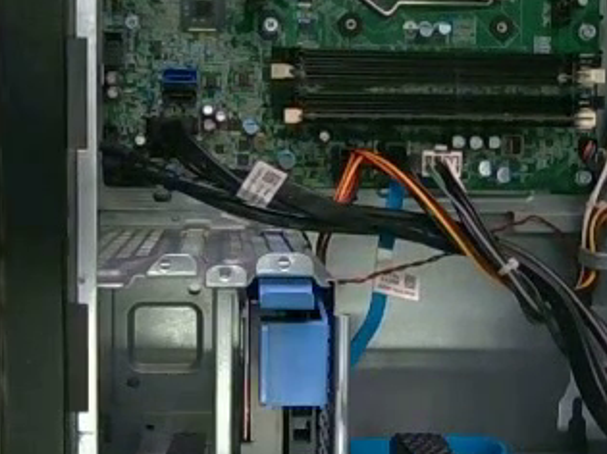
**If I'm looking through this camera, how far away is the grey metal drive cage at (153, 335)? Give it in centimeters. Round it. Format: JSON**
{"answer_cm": 39}

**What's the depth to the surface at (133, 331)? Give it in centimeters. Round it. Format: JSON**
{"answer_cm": 39}

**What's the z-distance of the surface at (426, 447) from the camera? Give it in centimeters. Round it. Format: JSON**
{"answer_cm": 15}

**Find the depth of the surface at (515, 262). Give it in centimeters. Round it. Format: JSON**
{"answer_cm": 33}

